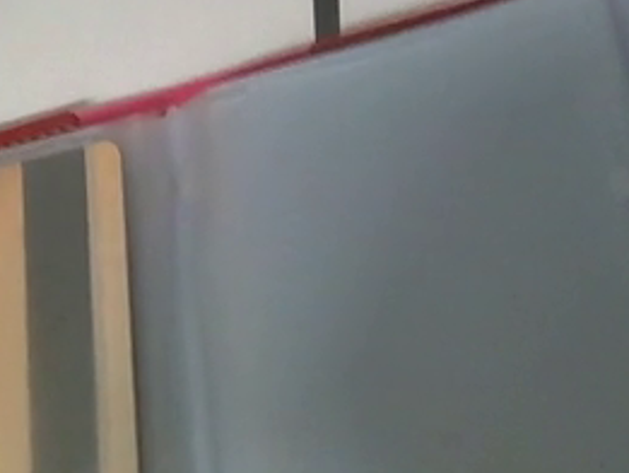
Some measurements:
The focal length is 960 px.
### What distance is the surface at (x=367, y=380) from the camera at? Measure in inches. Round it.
about 5 in

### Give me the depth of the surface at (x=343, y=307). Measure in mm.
about 133 mm

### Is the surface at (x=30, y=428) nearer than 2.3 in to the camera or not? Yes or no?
no

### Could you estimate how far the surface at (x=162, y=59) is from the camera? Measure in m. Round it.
about 0.15 m

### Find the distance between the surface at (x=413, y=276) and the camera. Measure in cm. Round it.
about 13 cm

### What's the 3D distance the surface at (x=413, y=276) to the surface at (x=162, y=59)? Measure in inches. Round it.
about 2 in

